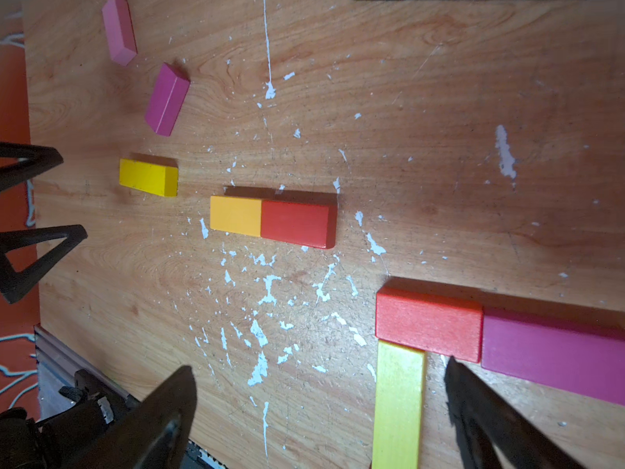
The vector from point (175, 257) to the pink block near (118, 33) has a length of 10 in.
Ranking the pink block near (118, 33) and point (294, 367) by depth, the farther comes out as the pink block near (118, 33).
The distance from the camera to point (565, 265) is 5 in.
